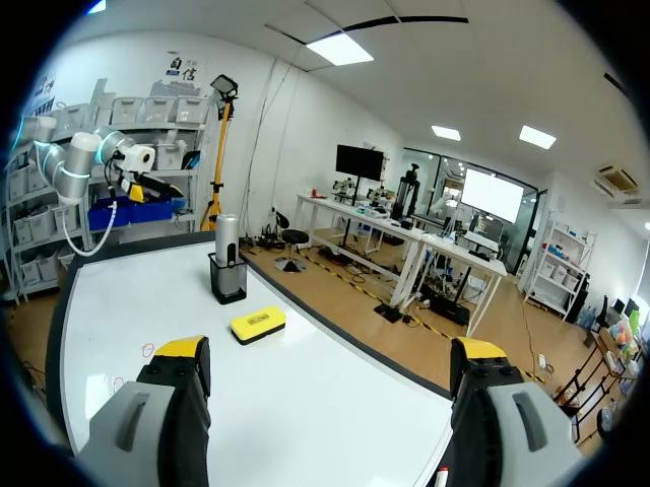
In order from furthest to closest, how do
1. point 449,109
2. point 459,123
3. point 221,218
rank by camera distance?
1. point 459,123
2. point 449,109
3. point 221,218

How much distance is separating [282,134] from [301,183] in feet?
2.713

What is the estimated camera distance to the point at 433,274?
104.20 inches

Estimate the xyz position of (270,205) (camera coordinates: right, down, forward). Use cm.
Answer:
(-83.8, -60.3, 288.1)

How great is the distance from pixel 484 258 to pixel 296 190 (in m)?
2.652

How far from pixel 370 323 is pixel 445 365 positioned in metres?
0.732

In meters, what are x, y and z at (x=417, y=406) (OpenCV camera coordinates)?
(0.147, 0.266, 0.266)

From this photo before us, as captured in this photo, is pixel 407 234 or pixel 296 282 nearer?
pixel 407 234

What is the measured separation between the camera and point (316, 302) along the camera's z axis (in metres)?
1.838

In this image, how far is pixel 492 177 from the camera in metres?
1.480

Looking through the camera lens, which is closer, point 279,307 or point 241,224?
point 279,307

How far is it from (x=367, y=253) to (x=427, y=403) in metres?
2.973

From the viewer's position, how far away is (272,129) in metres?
2.440

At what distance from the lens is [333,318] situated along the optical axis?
1680mm

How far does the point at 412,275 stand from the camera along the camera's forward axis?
1.772 m

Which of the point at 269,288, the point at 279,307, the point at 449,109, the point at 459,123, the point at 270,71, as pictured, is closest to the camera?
the point at 279,307

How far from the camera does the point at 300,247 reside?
2972 millimetres

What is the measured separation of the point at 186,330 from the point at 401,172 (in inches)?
246.35

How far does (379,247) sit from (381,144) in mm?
2592

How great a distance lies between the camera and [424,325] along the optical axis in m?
1.758

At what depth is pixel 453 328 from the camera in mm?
1741

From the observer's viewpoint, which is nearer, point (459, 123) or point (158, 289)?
point (158, 289)

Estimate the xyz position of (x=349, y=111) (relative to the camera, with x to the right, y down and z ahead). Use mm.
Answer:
(358, -2541, 3365)
